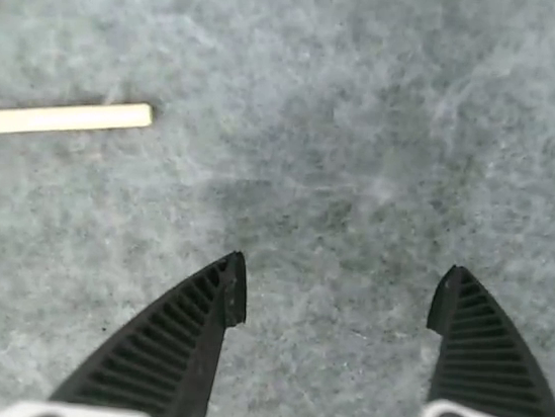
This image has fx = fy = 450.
1. If I'm looking through this camera, how far away is pixel (197, 151)?
Options: 8.3 cm | 18.6 cm | 12.4 cm | 5.5 cm
12.4 cm
2. how far away is pixel (60, 343) from pixel (111, 347)
Options: 5.7 cm | 9.2 cm
5.7 cm
3. Can you tell how far pixel (464, 178) is from the camera?
Options: 63.8 cm | 12.4 cm | 36.9 cm | 21.4 cm
12.4 cm
4. Estimate the camera's range to pixel (60, 343).
Options: 97.7 cm | 13.5 cm | 50.5 cm | 26.1 cm
13.5 cm
5. What's the range from the camera to pixel (264, 72)?
Options: 12.0 cm | 25.6 cm
12.0 cm
6. how far away is pixel (263, 227) from the camera in this shot
Options: 44.5 cm | 12.7 cm | 23.8 cm | 83.1 cm
12.7 cm
